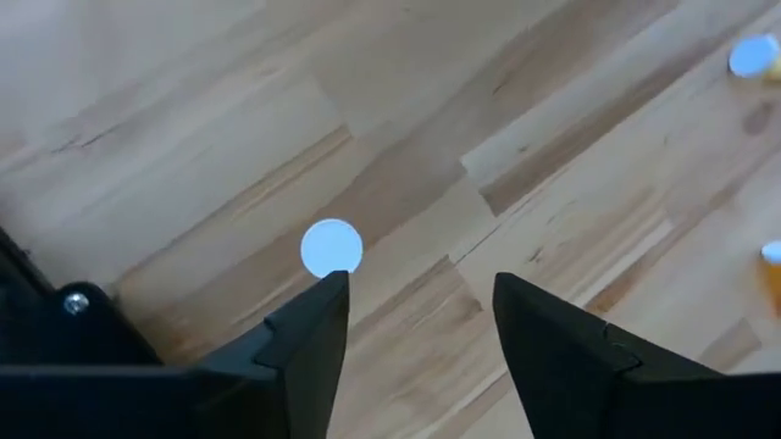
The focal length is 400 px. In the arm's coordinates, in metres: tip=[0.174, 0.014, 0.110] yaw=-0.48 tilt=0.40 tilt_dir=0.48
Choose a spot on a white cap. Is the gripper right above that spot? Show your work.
White cap: pixel (754, 53)
Spot straight below the gripper: (362, 252)
Gap right in the picture ≈ 0.278 m
Gap up in the picture ≈ 0.133 m
Picture right, in the arm's axes = (cos(yaw), sin(yaw)) = (cos(-0.48), sin(-0.48)) = (0.887, -0.462)
Picture up, in the arm's axes = (-sin(yaw), cos(yaw)) = (0.462, 0.887)
Move = gap right × picture right + gap up × picture up = 0.278 × (0.887, -0.462) + 0.133 × (0.462, 0.887) = (0.308, -0.010) m
Goal = tip + move = (0.174, 0.014) + (0.308, -0.010) = (0.482, 0.004) m
Distance to move = √(0.308² + (-0.010)²) = 0.308 m
Lined up (within 0.02 m)? 0.308 ≥ 0.02, so no
